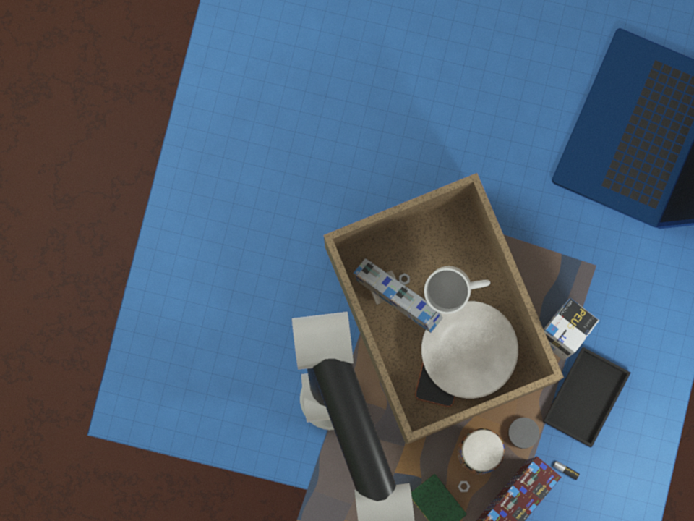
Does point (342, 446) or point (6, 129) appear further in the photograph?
point (6, 129)

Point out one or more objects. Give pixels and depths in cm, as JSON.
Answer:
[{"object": "mug", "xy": [450, 289], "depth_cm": 381.3}, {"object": "sponge", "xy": [437, 501], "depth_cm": 383.8}]

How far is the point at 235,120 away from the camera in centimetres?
396.1

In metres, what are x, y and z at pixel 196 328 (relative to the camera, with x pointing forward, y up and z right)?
(3.913, -0.127, -0.283)

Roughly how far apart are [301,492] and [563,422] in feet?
3.286

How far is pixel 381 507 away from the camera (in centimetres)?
349.3

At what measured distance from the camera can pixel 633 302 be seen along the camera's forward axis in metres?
3.916

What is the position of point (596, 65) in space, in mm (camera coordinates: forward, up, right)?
(3972, 371, 475)

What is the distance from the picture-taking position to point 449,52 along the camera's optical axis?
13.045 ft

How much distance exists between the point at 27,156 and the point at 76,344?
452mm

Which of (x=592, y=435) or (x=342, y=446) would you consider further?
(x=592, y=435)

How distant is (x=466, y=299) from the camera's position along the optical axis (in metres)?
3.717

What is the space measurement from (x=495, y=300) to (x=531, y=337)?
0.112m

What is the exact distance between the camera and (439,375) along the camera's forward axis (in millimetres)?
3868

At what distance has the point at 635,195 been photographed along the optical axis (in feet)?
12.887

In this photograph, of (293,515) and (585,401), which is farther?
(293,515)

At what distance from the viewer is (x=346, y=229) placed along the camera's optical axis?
376.3cm
